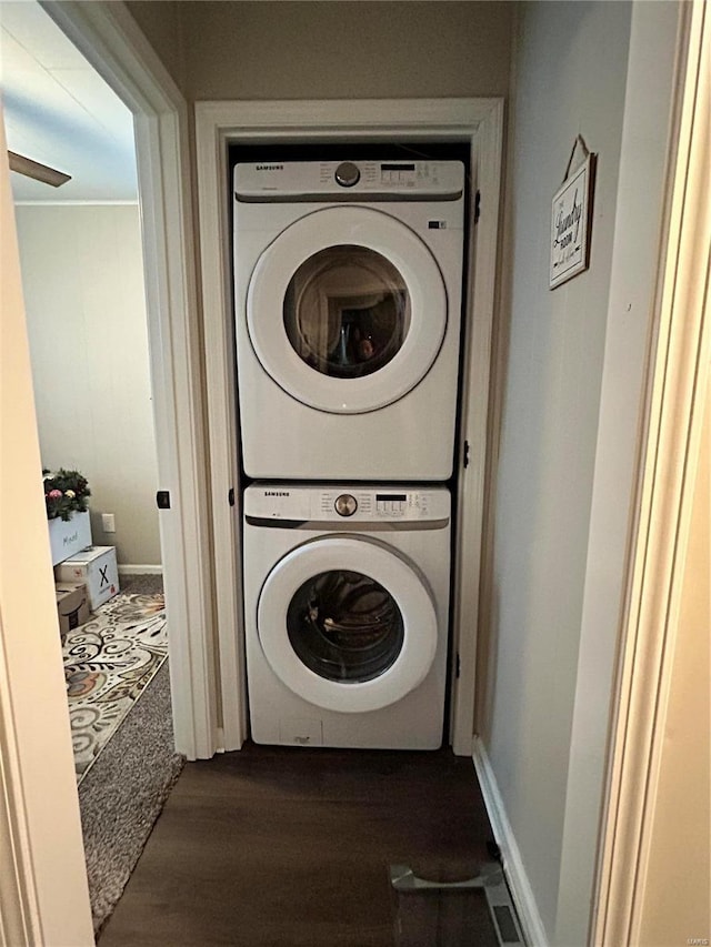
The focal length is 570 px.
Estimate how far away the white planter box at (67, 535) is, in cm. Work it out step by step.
Endpoints: (54, 518), (59, 564)
Real span ≈ 24.1 cm
Span in the image = √((59 − 54)² + (564 − 518)²) = 46 px
Depth = focal length × real span / span in the image = 570 × 24.1 / 46 = 298.6 cm
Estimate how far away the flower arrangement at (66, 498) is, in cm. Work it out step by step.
Endpoints: (63, 469), (64, 521)
Real span ≈ 27.5 cm
Span in the image = √((64 − 63)² + (521 − 469)²) = 52 px
Depth = focal length × real span / span in the image = 570 × 27.5 / 52 = 301.4 cm
